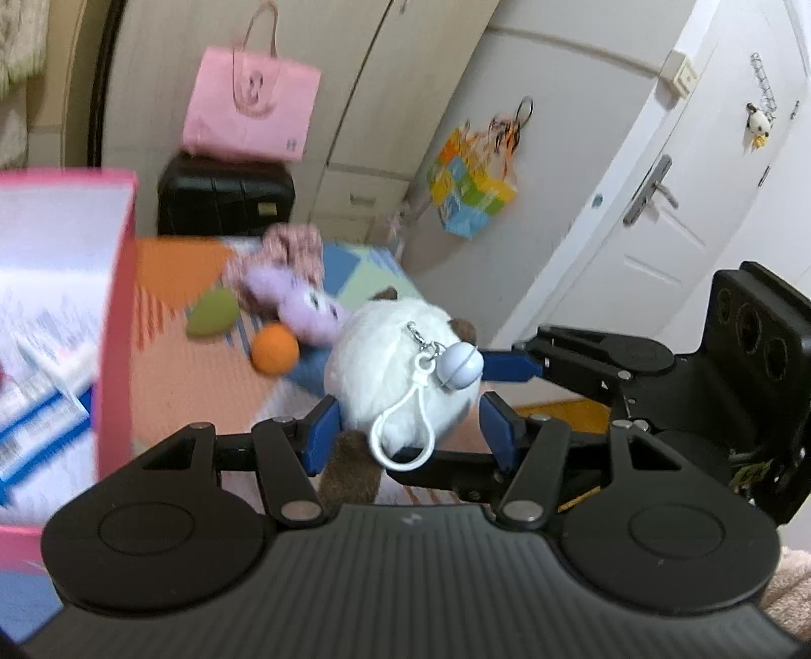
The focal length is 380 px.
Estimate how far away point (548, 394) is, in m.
1.357
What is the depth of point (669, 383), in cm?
15.4
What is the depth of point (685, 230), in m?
0.951
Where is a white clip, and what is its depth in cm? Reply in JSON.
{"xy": [420, 369], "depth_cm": 13.7}
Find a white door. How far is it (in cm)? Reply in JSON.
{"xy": [659, 202], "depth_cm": 81.5}
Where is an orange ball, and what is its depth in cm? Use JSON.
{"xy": [274, 349], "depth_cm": 28.5}
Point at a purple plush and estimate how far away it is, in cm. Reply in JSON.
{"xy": [299, 303], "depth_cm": 30.1}
